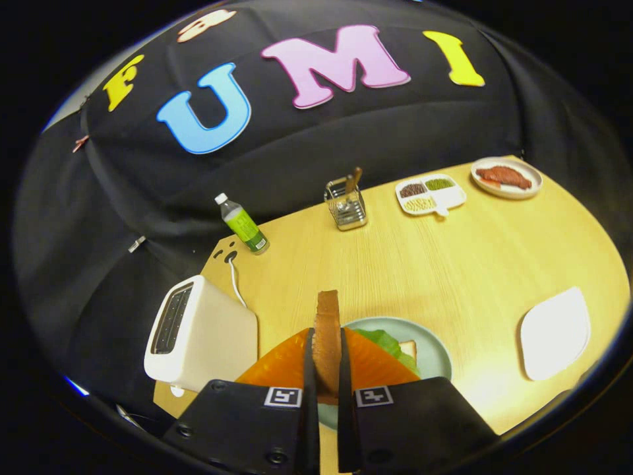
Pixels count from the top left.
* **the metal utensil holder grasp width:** 7.9 cm
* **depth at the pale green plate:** 22.6 cm
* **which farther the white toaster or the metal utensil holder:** the metal utensil holder
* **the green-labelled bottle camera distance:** 54.0 cm
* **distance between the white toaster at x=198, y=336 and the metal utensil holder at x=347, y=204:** 39.9 cm
